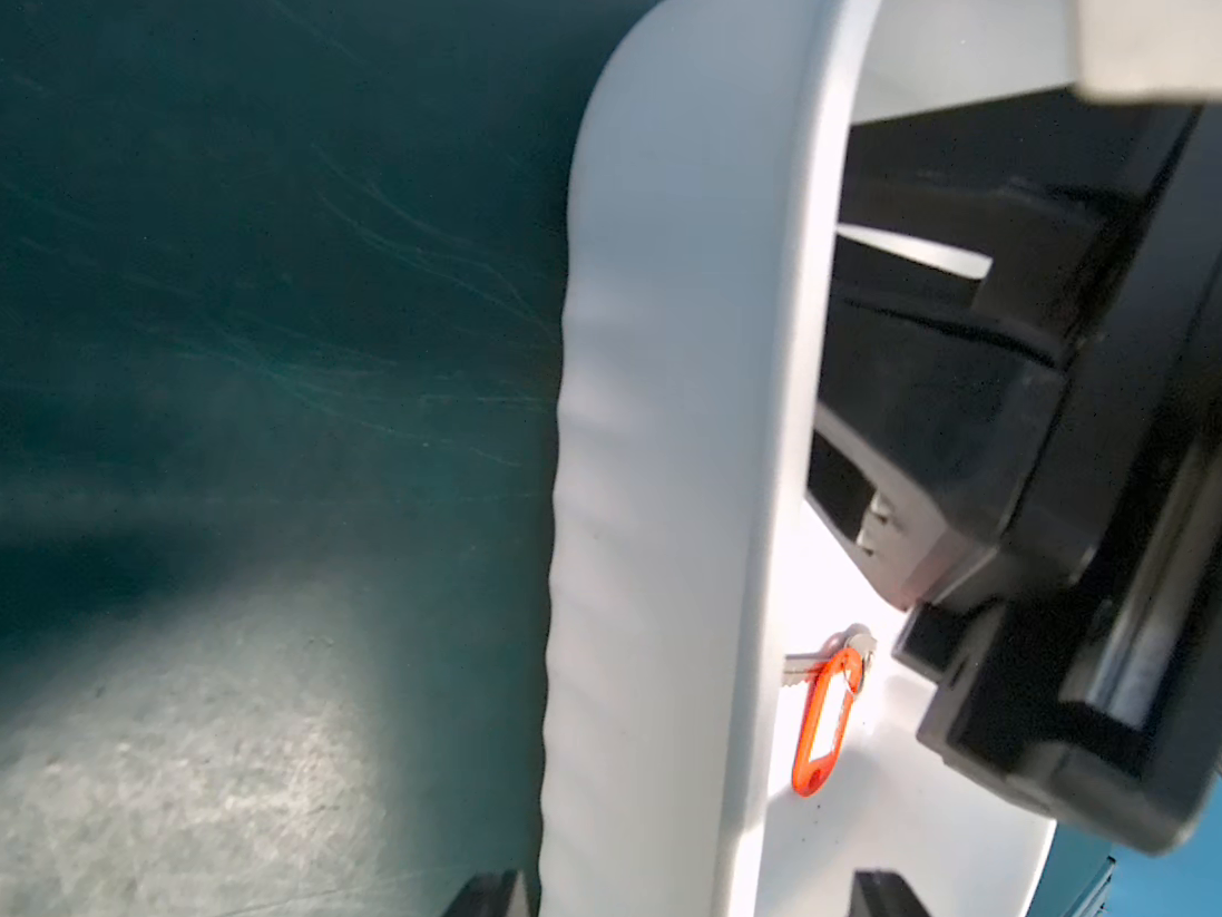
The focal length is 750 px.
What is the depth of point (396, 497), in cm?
12.7
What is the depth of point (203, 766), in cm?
11.5
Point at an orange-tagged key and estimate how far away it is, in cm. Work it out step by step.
Pixel: (831, 691)
Edge pixels: (799, 794), (848, 646)
Size in the image = √((848 - 799)² + (794 - 646)²) = 156 px
Actual size ≈ 4.7 cm
Distance from the camera = focal length · actual size / size in the image = 750 · 4.7 / 156 = 22.6 cm
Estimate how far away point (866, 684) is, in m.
0.251
